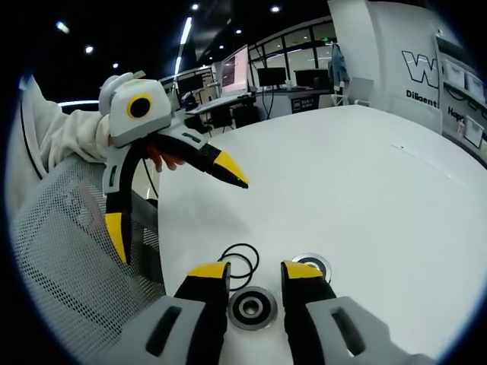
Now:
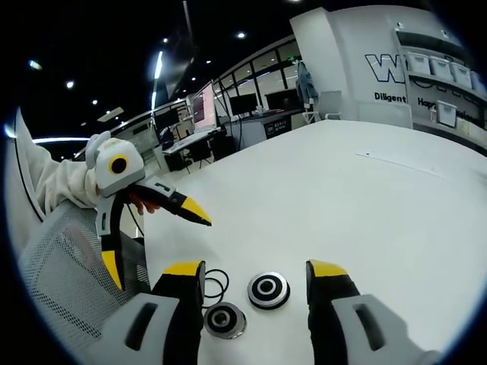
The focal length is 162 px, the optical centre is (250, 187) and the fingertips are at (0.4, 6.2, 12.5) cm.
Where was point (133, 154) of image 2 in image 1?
[159, 95]
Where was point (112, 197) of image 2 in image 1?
[127, 147]
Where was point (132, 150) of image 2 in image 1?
[159, 89]
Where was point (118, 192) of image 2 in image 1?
[134, 141]
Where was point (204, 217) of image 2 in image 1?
[240, 177]
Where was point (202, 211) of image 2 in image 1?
[238, 169]
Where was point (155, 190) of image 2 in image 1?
[182, 141]
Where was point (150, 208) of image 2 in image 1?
[171, 164]
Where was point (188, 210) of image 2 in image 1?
[222, 166]
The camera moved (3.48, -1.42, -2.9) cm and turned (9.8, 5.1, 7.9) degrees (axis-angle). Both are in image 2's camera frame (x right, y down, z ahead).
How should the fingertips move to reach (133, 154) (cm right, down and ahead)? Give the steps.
Same point in image 1: (159, 95)
Lens distortion: too large to triangulate
Depth by eye ≈ 16.7 cm
Right of the camera ≈ -15.2 cm
Down from the camera ≈ -4.2 cm
Offset = (right, down, depth) - fingertips = (-15.2, -4.2, 16.7) - (0.4, 6.2, 12.5) = (-15.6, -10.4, 4.2) cm
If I closed now, would that point be between the fingertips? no
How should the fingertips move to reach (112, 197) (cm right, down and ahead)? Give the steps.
Same point in image 1: (127, 147)
Lens distortion: too large to triangulate
Depth by eye ≈ 16.2 cm
Right of the camera ≈ -18.9 cm
Down from the camera ≈ 1.4 cm
Offset = (right, down, depth) - fingertips = (-18.9, 1.4, 16.2) - (0.4, 6.2, 12.5) = (-19.3, -4.8, 3.7) cm
If I closed now, would that point be between the fingertips? no
